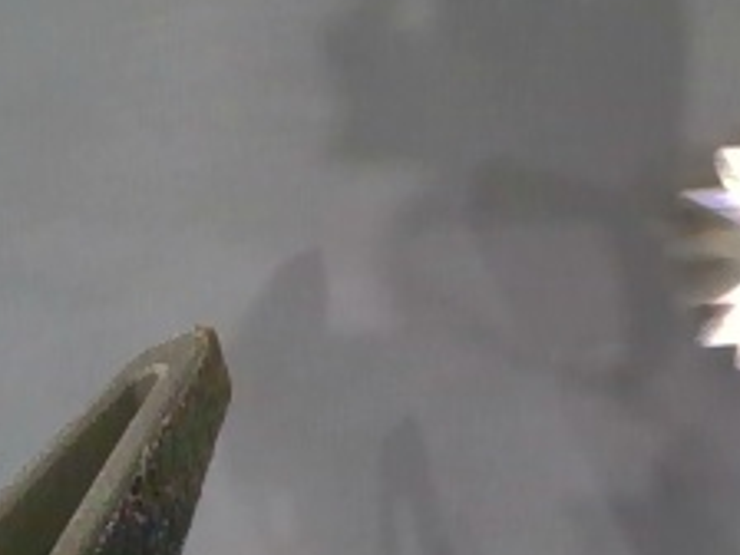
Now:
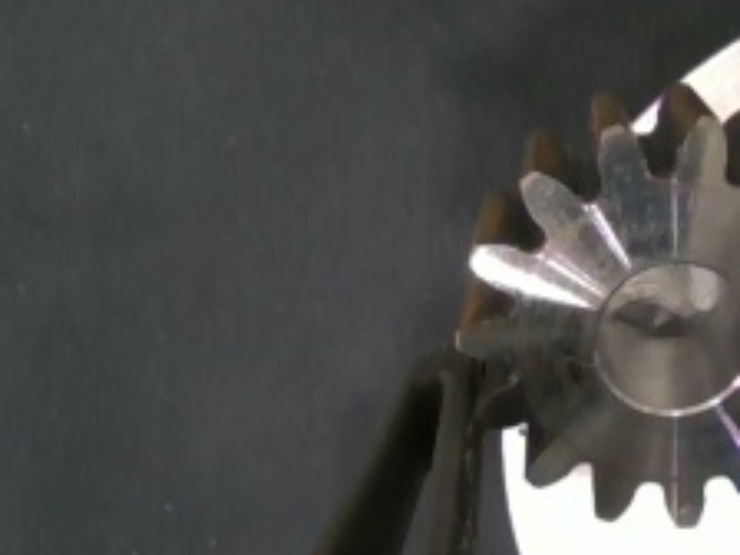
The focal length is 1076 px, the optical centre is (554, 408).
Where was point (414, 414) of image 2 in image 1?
on the gripper
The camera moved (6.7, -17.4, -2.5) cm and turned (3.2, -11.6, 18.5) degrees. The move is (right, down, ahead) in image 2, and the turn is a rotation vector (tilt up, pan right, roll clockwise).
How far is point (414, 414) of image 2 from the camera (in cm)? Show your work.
Match in image 1: it moves with the camera, so can't triangulate
Estimated depth ~ 10.7 cm
